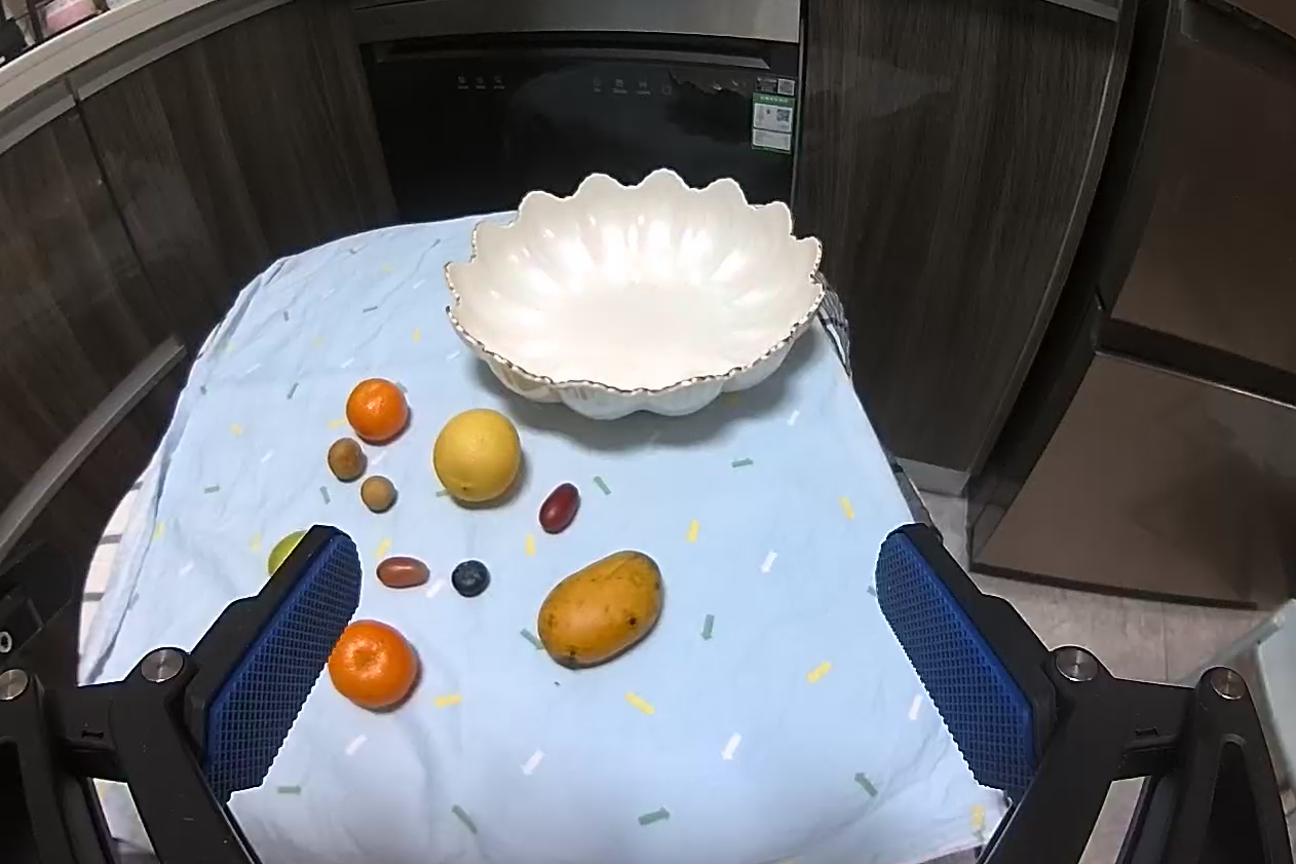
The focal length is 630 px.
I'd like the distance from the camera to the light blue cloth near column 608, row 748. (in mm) 262 mm
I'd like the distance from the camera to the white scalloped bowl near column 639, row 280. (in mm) 548 mm
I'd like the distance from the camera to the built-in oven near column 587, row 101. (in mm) 694 mm
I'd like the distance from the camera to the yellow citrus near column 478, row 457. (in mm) 362 mm
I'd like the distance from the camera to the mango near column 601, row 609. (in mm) 292 mm
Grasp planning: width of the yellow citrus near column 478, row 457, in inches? 2.2 in
